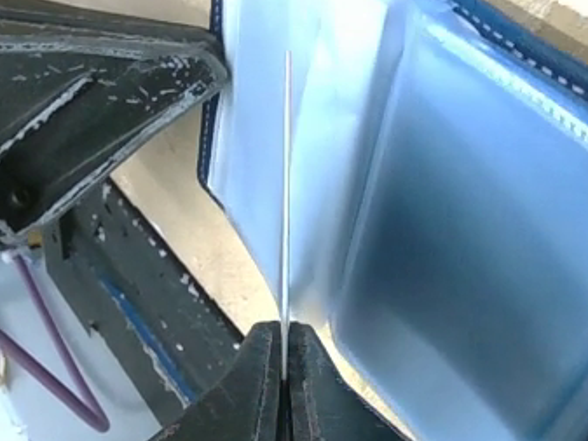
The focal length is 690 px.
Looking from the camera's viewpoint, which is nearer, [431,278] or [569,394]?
[569,394]

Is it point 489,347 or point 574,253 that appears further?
point 489,347

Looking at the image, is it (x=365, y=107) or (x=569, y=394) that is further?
(x=365, y=107)

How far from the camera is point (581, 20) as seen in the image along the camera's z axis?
0.11m

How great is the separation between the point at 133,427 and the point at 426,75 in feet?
1.05

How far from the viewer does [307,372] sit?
110 millimetres

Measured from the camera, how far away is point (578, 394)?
0.12m

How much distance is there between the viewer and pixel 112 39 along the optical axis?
0.18 m

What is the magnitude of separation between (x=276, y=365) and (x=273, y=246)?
0.08m

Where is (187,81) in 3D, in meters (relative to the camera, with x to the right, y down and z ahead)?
(-0.029, -0.038, 0.191)

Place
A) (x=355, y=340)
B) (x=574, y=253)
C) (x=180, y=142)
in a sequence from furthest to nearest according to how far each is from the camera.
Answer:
(x=180, y=142), (x=355, y=340), (x=574, y=253)

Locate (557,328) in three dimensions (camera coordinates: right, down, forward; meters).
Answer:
(0.046, 0.019, 0.119)

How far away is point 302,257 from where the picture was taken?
182 millimetres

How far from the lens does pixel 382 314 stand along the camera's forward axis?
163 millimetres

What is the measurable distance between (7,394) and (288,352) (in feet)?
2.48

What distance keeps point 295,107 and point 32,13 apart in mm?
80

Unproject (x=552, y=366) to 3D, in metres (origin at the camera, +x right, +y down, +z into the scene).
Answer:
(0.047, 0.027, 0.123)

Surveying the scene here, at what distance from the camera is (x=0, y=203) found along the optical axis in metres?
0.20

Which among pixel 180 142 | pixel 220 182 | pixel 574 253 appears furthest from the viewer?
pixel 180 142

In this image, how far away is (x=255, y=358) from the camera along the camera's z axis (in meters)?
0.12

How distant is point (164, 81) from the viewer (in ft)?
0.63

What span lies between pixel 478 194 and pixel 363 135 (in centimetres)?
3.1

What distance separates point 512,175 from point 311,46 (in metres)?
0.06
